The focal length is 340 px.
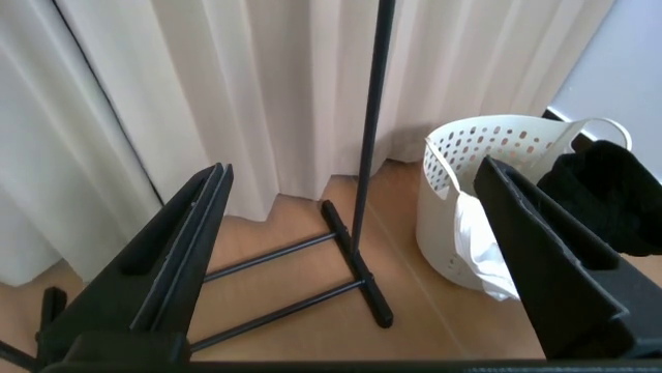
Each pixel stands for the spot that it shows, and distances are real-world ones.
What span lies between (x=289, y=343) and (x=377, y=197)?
1.773ft

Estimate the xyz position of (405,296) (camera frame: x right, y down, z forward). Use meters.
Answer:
(0.204, 0.295, 0.912)

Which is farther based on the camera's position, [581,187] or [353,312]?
[353,312]

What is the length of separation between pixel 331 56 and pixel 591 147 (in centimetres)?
61.5

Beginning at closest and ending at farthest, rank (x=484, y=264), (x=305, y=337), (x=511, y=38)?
(x=484, y=264) → (x=305, y=337) → (x=511, y=38)

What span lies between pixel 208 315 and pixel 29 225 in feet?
1.52

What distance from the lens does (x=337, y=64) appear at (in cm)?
88.1

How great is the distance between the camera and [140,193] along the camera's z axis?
0.79 meters

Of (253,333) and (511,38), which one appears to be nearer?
(253,333)

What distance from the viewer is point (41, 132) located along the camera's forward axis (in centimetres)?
66.0

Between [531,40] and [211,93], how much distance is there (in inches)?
37.29

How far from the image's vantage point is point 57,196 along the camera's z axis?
2.401 ft

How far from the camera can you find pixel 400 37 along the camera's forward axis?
33.01 inches

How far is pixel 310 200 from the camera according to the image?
1126mm

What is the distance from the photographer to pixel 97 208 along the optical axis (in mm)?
826

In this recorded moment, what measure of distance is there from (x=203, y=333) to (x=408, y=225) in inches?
25.71

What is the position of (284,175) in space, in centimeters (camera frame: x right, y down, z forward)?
(-13.9, -3.5, 105.6)

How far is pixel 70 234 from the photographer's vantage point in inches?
31.10

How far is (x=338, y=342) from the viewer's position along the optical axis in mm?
826

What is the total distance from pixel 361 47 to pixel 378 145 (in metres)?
0.35

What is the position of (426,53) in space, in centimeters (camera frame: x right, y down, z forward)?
(26.1, -36.0, 91.7)

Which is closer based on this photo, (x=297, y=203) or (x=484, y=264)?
(x=484, y=264)

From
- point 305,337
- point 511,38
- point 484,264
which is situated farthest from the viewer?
point 511,38
